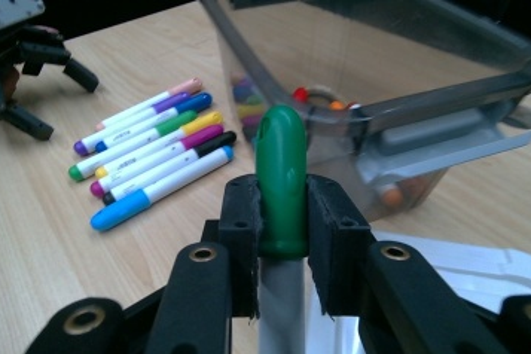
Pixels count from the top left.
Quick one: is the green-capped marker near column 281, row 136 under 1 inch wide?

Yes

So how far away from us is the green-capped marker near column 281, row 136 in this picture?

4.1 inches from the camera.

